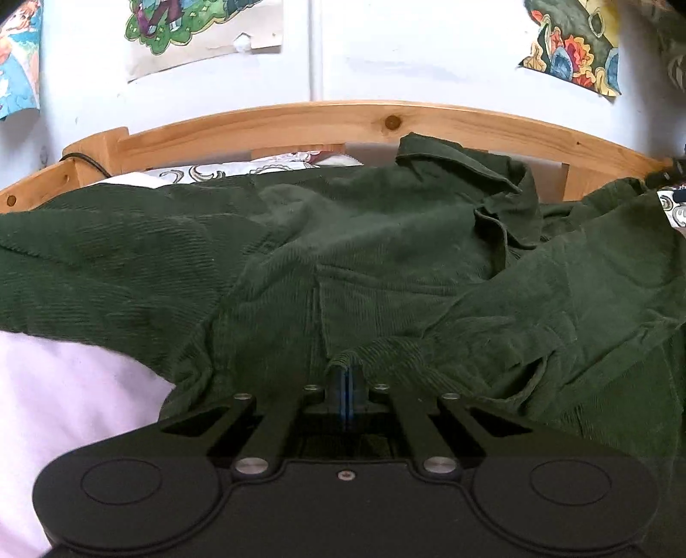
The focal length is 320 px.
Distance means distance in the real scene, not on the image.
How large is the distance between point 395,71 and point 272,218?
1.044ft

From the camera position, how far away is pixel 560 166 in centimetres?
39.3

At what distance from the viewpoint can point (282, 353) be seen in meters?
0.194

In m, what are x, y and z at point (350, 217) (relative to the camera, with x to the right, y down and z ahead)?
(0.006, -0.074, 0.293)

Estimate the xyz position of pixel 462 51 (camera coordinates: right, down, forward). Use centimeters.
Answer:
(17.4, -36.4, 35.1)

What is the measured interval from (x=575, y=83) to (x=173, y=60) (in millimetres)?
655

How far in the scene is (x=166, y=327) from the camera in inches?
6.38

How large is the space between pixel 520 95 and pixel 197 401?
1.857 ft

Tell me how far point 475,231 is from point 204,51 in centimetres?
45.1

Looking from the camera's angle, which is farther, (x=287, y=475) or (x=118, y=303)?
(x=118, y=303)

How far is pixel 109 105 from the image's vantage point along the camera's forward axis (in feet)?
1.183

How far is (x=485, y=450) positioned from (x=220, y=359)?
0.148 m

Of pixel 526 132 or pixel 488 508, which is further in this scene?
pixel 526 132

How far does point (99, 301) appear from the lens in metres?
0.147

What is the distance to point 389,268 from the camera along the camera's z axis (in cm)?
25.6

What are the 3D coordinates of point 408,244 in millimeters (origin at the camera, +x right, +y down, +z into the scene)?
(55, -46, 273)

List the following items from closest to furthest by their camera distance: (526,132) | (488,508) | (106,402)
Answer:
(488,508), (106,402), (526,132)

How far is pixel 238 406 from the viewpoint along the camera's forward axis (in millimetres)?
88

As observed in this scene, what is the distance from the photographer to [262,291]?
0.199m

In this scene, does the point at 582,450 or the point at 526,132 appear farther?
the point at 526,132

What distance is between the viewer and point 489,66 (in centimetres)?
36.0

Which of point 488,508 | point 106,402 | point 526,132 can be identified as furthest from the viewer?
point 526,132

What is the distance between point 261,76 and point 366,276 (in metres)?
0.356
